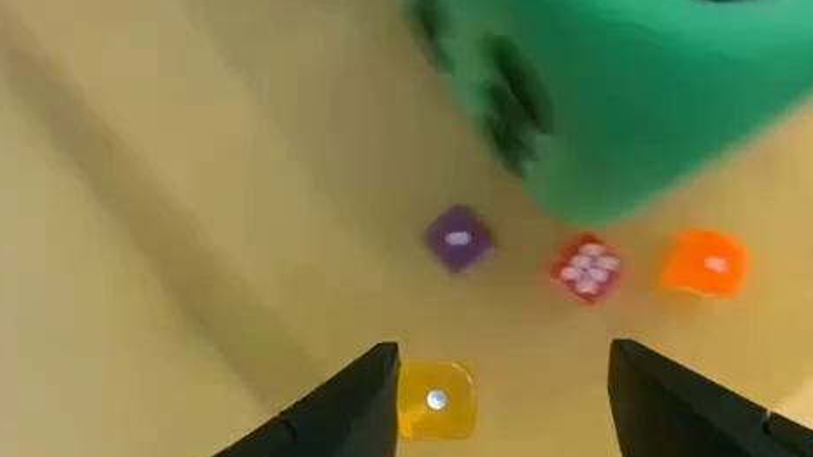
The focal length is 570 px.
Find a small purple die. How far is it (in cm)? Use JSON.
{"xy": [459, 239], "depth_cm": 14.5}
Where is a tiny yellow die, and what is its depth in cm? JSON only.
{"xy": [440, 379], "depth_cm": 14.8}
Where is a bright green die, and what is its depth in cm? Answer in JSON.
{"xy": [624, 67], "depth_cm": 7.4}
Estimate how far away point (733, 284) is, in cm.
13.9
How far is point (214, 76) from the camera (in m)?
0.155
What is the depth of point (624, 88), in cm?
7.6
